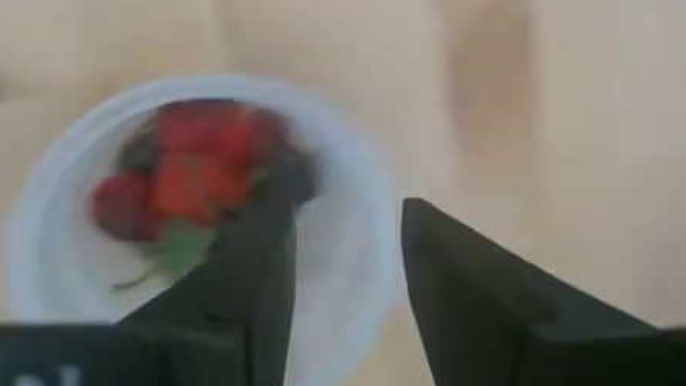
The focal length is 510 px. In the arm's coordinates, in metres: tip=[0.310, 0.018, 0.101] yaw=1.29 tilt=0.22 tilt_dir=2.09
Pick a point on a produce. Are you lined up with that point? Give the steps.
Produce: at (192, 168)
Where the gripper would land: (291, 133)
Gap right in the image ≈ -0.041 m
Gap up in the image ≈ -0.008 m
Image right, in the arm's axes = (cos(yaw), sin(yaw)) = (cos(1.29), sin(1.29)) = (0.277, 0.961)
Image up, in the arm's axes = (-sin(yaw), cos(yaw)) = (-0.961, 0.277)
Move = gap right × image right + gap up × image up = -0.041 × (0.277, 0.961) + (-0.008) × (-0.961, 0.277) = (-0.004, -0.042) m
New position = tip + move = (0.310, 0.018) + (-0.004, -0.042) = (0.306, -0.024) m
Distance to move = √((-0.004)² + (-0.042)²) = 0.042 m
Lined up (within 0.02 m)? 0.042 ≥ 0.02, so no
